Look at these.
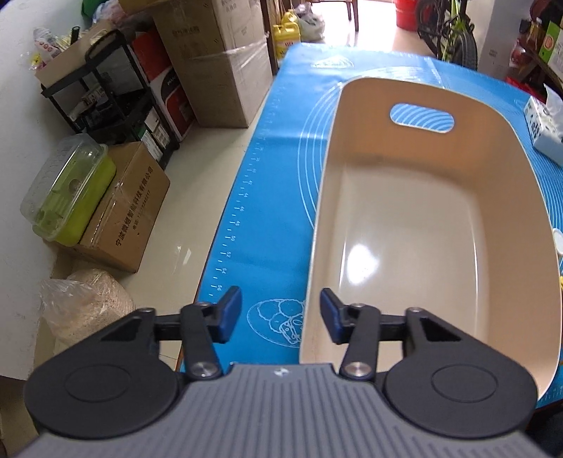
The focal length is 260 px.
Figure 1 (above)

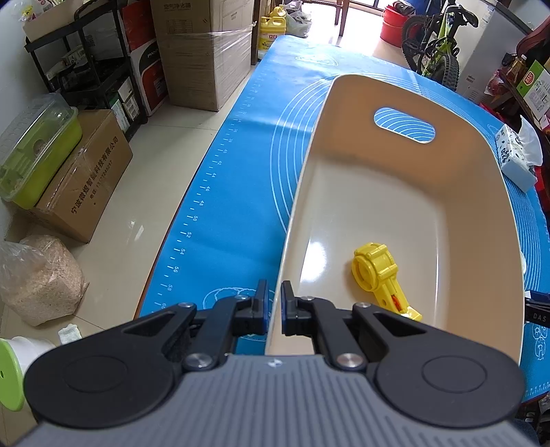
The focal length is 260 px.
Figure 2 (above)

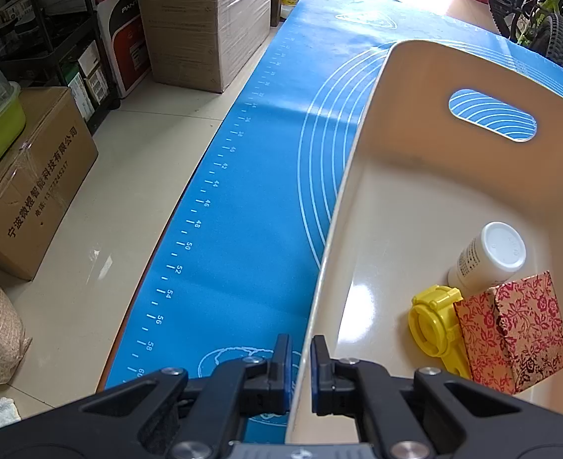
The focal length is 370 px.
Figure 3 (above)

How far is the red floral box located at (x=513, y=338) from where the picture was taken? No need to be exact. about 6 in
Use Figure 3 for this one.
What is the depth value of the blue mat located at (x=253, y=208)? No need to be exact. about 11 in
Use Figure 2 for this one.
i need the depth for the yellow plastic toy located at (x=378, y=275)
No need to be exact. about 8 in
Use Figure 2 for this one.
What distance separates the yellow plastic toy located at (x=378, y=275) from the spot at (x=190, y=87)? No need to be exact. about 40 in
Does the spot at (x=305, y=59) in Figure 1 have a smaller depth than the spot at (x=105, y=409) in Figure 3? no
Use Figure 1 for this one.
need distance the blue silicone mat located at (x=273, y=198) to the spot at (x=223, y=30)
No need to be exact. about 28 in
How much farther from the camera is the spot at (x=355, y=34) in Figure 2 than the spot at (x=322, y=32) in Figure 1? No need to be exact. 9 in
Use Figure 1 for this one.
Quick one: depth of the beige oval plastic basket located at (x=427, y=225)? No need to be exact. about 11 in
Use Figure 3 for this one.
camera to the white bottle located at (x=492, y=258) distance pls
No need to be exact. about 8 in
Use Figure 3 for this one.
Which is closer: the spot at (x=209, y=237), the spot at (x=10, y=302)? the spot at (x=209, y=237)
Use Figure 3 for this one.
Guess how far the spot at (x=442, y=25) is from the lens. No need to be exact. about 19 in
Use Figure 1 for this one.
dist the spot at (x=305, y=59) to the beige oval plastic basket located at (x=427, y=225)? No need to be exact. about 17 in
